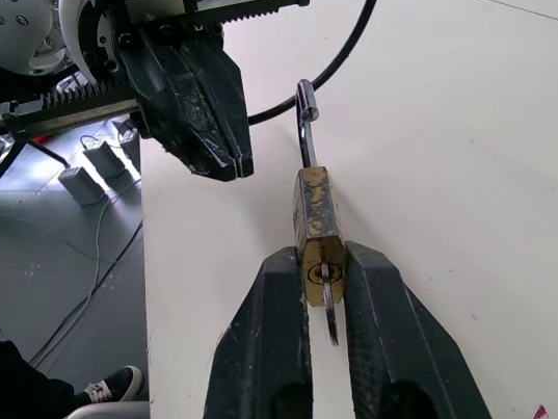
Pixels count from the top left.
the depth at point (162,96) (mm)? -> 118 mm
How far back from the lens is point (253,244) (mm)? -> 258 mm
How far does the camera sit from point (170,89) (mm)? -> 117 mm
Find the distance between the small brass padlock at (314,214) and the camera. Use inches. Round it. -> 4 in
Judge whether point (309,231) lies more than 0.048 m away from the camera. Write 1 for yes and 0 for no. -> 1
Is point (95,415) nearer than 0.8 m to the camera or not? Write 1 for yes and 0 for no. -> 1
